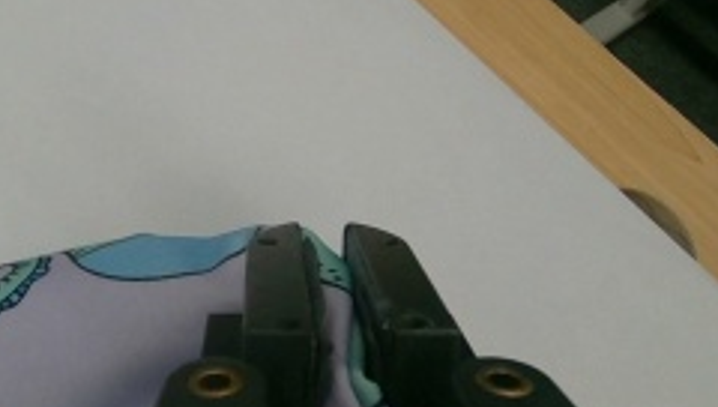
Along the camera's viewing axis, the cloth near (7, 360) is 11 cm out.
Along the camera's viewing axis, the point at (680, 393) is 23 cm out.
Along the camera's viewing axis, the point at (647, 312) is 24 cm out.
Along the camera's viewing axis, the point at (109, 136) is 20 cm out.
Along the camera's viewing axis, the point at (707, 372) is 24 cm out.
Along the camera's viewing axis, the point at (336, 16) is 26 cm out.
